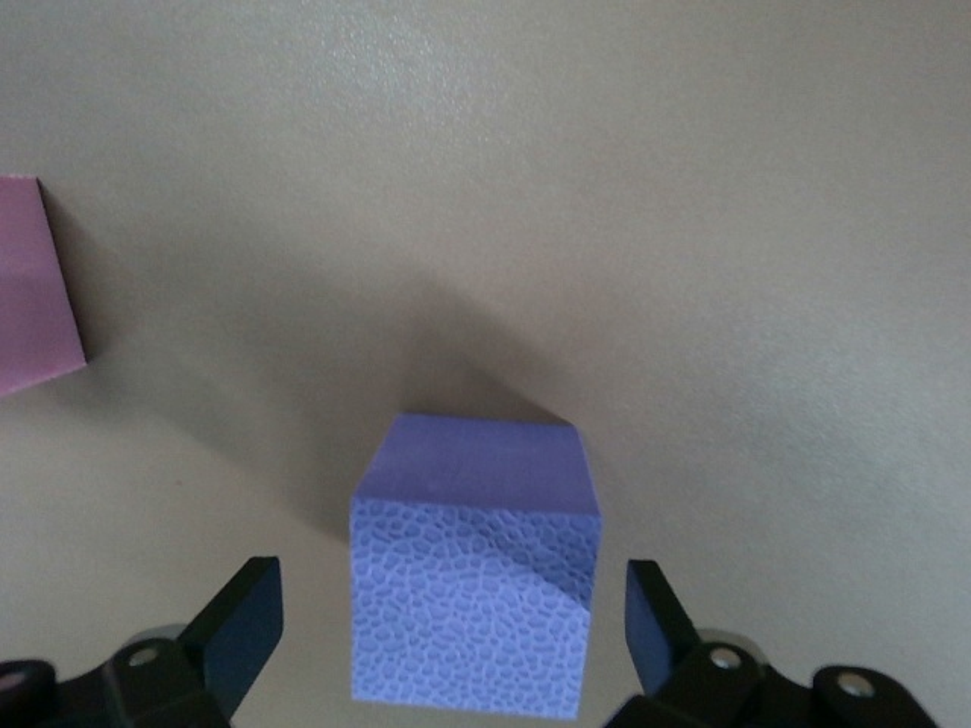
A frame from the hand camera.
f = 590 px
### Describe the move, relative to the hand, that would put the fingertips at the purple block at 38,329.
Measured from the fingertips in the gripper frame, the purple block at 38,329 lies 13 cm left, 7 cm up and 2 cm forward.

